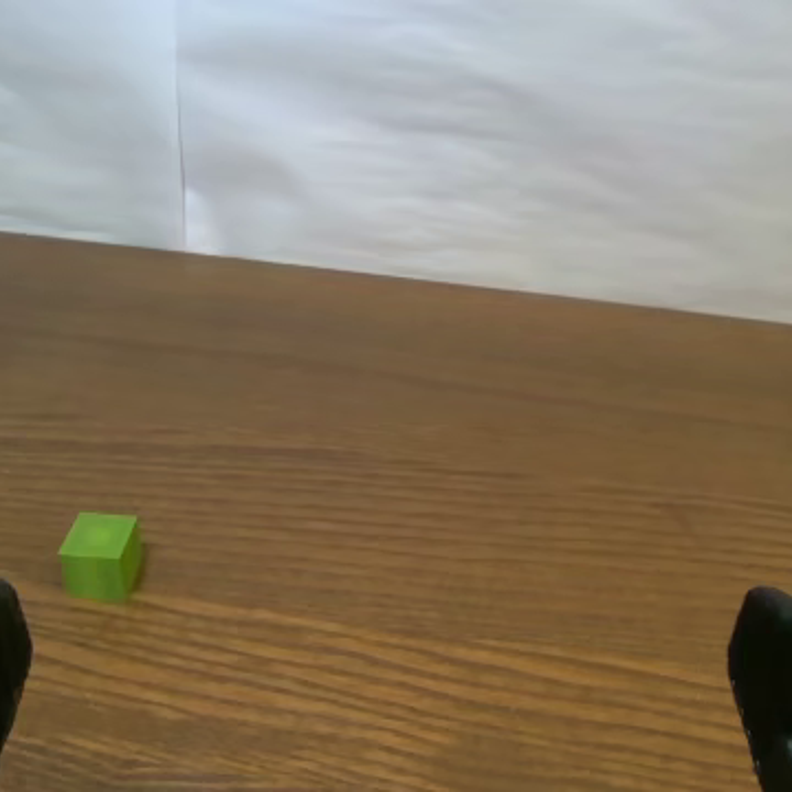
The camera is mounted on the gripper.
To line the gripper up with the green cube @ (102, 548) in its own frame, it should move 12 centimetres left and 13 centimetres down.
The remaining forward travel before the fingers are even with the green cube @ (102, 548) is 17 centimetres.
